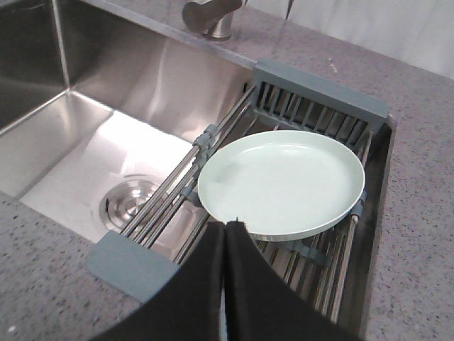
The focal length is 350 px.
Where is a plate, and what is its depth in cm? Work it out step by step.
Position in the image: (291, 184)
Endpoints: (198, 186), (363, 186)
Size in the image = 363 - 198 = 165 px
Actual size ≈ 17.5 cm
Distance = focal length * actual size / size in the image = 350 * 17.5 / 165 = 37.1 cm
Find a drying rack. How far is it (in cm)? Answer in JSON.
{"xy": [286, 97], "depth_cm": 51.0}
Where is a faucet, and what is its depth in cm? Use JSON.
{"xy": [206, 17], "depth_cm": 46.9}
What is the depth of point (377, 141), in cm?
45.9
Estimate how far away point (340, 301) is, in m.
0.281
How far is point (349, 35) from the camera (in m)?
0.610
